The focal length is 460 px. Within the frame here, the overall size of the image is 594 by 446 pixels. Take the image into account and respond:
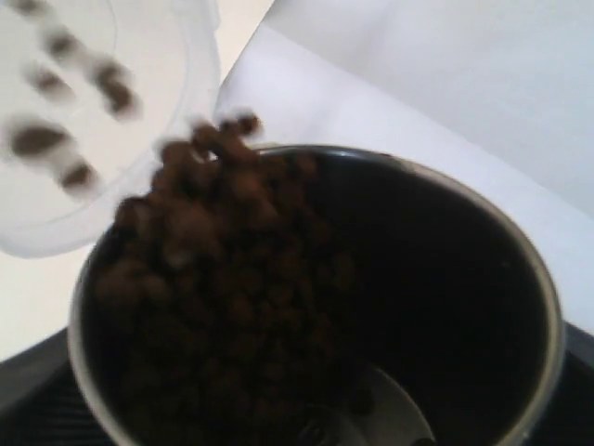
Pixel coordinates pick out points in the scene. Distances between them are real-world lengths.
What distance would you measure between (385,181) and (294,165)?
0.023 m

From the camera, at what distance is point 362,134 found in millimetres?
426

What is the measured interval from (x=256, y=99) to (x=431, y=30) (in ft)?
0.579

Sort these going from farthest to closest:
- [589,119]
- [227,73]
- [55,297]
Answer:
[227,73]
[55,297]
[589,119]

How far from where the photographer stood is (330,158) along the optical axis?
0.375 feet

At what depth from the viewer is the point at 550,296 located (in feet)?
0.267

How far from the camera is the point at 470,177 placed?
1.297ft

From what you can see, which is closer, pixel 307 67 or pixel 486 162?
pixel 486 162

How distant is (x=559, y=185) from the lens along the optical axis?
0.377 m

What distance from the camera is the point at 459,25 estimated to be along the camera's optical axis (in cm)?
41.3

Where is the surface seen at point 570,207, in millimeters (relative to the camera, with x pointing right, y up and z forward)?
(221, -2, 373)

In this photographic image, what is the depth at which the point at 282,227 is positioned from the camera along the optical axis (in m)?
0.117

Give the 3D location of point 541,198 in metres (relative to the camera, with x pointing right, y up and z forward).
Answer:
(0.202, 0.005, 0.380)

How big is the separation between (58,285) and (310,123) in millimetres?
274

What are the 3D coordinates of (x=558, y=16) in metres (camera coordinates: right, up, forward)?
(0.218, 0.156, 0.384)

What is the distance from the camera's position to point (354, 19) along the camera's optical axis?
0.446 m

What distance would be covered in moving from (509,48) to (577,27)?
0.172 ft

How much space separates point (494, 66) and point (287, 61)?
0.191 meters

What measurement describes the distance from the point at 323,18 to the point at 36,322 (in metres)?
0.392

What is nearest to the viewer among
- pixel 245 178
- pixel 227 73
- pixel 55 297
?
pixel 245 178

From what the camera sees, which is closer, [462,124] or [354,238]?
[354,238]

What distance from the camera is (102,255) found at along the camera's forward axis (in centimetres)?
9.9
